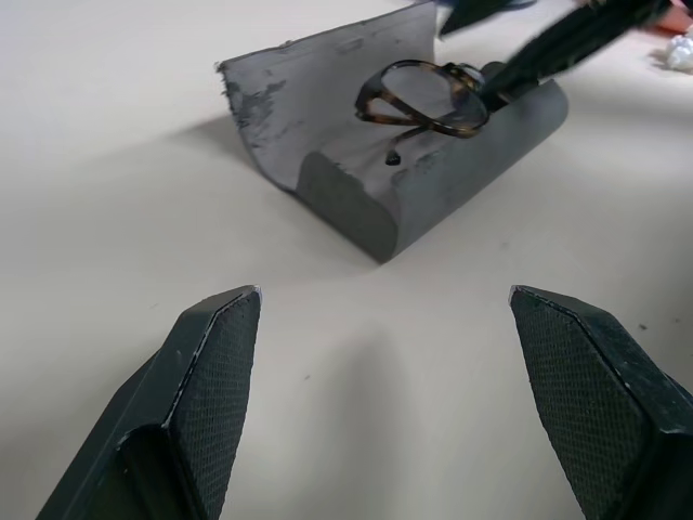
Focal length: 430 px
What's farther from the viewpoint: the spot at (613, 372) or the spot at (415, 267)? Answer in a sentence.
Answer:
That's the spot at (415, 267).
Is the spot at (418, 272) nearer than 0.07 metres to the camera or not? Yes or no?
Answer:
No
Where along the depth axis is the spot at (384, 89), counting from the camera? Give it in m. Tell me briefly.
Answer:
Depth: 0.170 metres.
